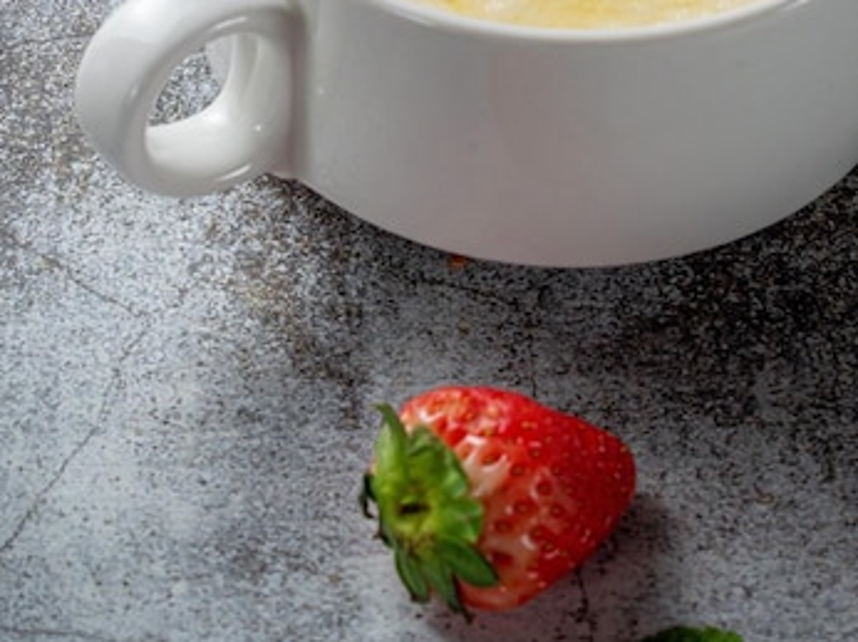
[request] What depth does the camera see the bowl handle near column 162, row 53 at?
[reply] 48.6 centimeters
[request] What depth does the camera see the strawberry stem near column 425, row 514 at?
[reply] 47.5 centimeters
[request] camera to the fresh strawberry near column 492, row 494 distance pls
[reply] 47.5 centimeters
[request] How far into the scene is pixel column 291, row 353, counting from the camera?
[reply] 52.2 centimeters
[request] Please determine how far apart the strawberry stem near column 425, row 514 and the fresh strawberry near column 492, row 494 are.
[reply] 1.0 centimeters
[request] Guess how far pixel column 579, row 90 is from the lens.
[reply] 48.6 centimeters
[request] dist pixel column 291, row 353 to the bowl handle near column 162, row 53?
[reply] 6.2 centimeters
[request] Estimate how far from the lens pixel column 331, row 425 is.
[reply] 51.3 centimeters
